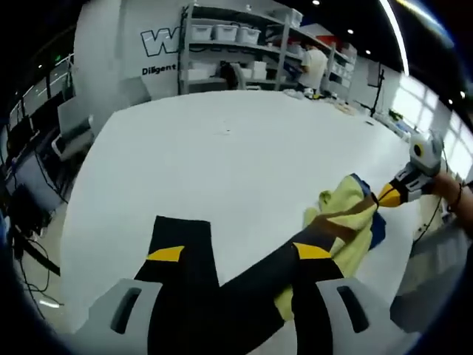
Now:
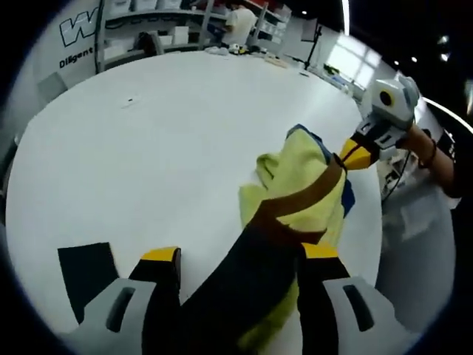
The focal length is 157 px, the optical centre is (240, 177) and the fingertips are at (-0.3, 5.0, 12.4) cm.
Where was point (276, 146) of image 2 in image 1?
[334, 187]
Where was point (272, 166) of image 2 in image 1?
[328, 199]
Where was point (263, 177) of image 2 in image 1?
[322, 207]
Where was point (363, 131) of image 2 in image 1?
[400, 177]
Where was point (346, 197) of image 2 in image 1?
[377, 229]
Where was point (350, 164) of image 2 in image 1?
[383, 202]
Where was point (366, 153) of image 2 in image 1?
[397, 194]
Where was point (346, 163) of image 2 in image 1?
[381, 201]
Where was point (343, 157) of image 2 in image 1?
[379, 197]
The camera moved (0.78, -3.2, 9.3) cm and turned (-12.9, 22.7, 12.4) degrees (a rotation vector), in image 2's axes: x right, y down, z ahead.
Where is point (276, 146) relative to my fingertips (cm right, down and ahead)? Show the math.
Match in image 1: (334, 187)
Lens distortion: too large to triangulate
Depth ~ 25.5 cm
Right of the camera ~ 6.1 cm
Down from the camera ~ -5.1 cm
From the fingertips = (right, down, depth) - fingertips = (6.1, -5.1, 25.5) - (-0.3, 5.0, 12.4) = (6.4, -10.1, 13.1) cm
If I closed now, would that point be between the fingertips? no
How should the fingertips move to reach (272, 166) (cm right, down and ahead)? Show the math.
Match in image 1: (328, 199)
Lens distortion: too large to triangulate
Depth ~ 19.7 cm
Right of the camera = (x - centre x) * depth / focal length = (272 - 240) * 19.7 / 157 = 4.0 cm
Down from the camera = (y - centre y) * depth / focal length = (166 - 177) * 19.7 / 157 = -1.4 cm
From the fingertips = (right, down, depth) - fingertips = (4.0, -1.4, 19.7) - (-0.3, 5.0, 12.4) = (4.3, -6.4, 7.3) cm
If I closed now, would that point be between the fingertips? no
